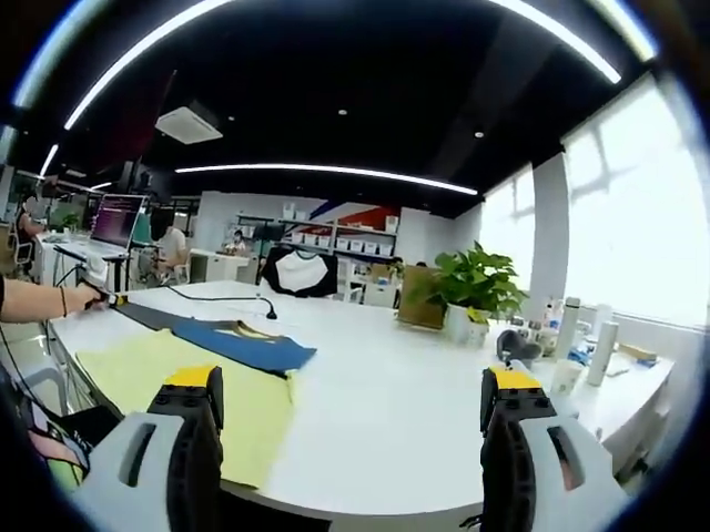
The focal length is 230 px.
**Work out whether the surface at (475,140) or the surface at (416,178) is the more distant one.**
The surface at (416,178)

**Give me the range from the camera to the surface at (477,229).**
About 4.06 m

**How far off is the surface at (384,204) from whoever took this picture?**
About 5.46 m

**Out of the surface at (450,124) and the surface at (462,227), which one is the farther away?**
The surface at (462,227)

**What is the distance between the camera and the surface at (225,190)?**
About 5.63 m

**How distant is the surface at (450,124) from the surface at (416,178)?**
About 1.60 m

